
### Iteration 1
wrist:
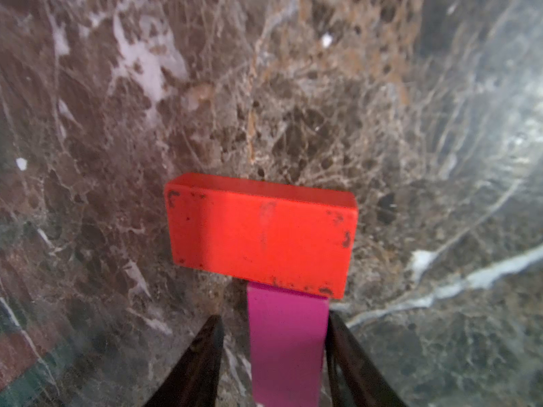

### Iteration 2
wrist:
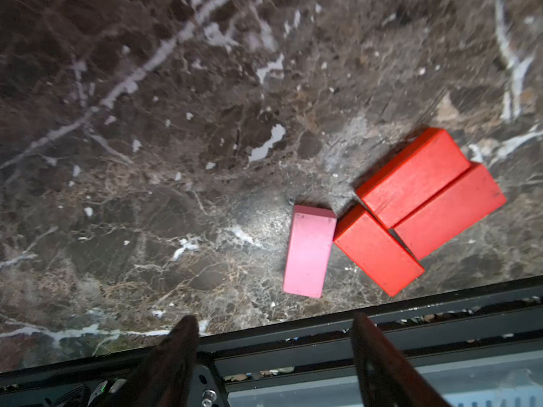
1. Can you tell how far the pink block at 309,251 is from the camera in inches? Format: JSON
{"estimate_in": 6.3}
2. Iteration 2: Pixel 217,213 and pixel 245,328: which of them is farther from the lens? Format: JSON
{"estimate": "pixel 245,328"}
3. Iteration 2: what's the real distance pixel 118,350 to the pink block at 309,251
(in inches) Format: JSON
{"estimate_in": 8.5}
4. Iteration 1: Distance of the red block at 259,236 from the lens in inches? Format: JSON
{"estimate_in": 2.9}
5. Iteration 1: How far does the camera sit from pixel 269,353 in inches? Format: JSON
{"estimate_in": 3.5}
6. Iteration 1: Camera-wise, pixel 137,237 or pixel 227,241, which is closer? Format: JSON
{"estimate": "pixel 227,241"}
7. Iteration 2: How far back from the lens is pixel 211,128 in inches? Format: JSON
{"estimate_in": 6.1}
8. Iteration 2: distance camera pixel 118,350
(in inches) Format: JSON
{"estimate_in": 8.9}
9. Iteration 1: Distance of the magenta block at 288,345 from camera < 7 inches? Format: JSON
{"estimate": true}
